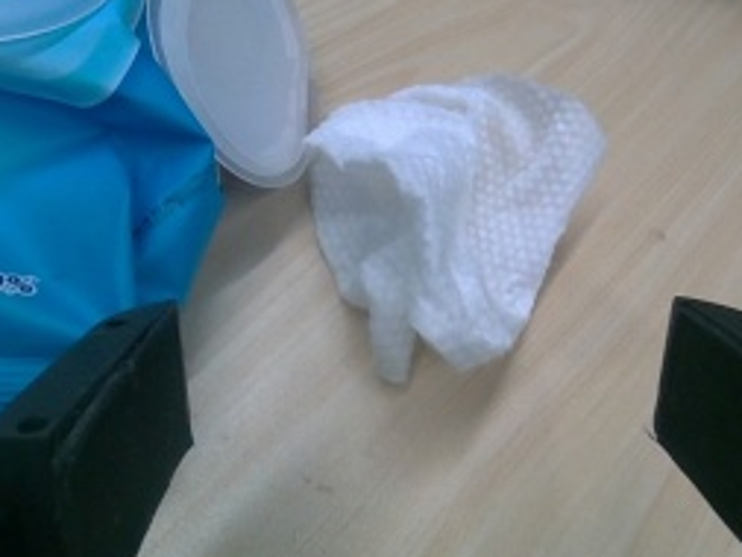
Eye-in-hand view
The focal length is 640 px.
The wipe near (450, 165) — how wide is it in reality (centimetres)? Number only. 7.5
